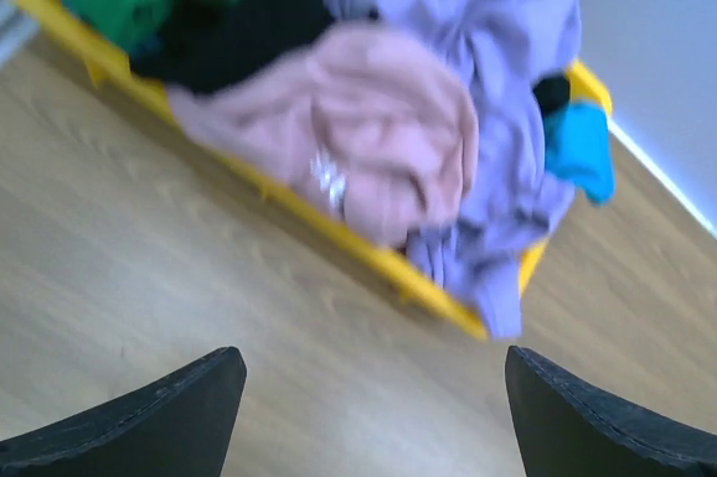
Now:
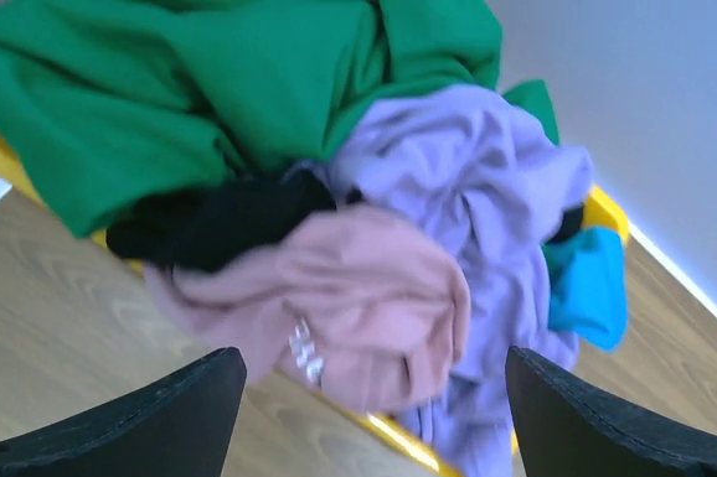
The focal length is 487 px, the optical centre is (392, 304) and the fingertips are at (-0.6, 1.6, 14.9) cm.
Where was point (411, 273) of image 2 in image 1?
[427, 90]
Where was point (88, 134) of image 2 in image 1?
out of view
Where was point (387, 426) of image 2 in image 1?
[401, 265]
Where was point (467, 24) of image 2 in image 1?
out of view
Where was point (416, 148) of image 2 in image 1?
out of view
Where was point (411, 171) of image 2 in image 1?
[422, 1]
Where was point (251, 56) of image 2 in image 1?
out of view
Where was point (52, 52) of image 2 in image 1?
out of view
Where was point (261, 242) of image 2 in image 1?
[291, 46]
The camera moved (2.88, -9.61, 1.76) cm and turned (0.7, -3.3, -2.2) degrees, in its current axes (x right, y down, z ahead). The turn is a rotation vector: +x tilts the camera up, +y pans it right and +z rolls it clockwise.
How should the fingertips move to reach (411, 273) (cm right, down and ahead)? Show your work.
Match in image 1: (427, 90)
Lens distortion: small
Without the rotation = (427, 90) rotated by (-0.7, 3.3, 2.2) degrees = (463, 98)
Parallax in y = 98 - 273 = -175 px
Pixels from centre = 98 - 304 = -206 px
Depth = (focal length * move down - pixels from centre * move ahead) / parallax = (487 * (-9.61) - (-206) * 1.76) / (-175) = (-4680.07 - (-362.56)) / (-175) = -4317.51 / (-175) = 24.7 cm
Right of the camera = (x - centre x) * depth / focal length = (411 - 392) * 24.7 / 487 = 1.0 cm
Down from the camera = (y - centre y) * depth / focal length = (273 - 304) * 24.7 / 487 = -1.6 cm
From the fingertips = (right, down, depth) - fingertips = (1.0, -1.6, 24.7) - (-0.6, 1.6, 14.9) = (1.6, -3.2, 9.8) cm
Between the fingers? no
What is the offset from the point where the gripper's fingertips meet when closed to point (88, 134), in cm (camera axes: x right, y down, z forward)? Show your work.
Match in image 1: out of view, so can't triangulate
Depth ~ 21.0 cm
Right of the camera ~ -13.3 cm
Down from the camera ~ -7.4 cm
From the fingertips = (right, down, depth) - fingertips = (-13.3, -7.4, 21.0) - (-0.6, 1.6, 14.9) = (-12.7, -9.0, 6.1) cm
Between the fingers? no
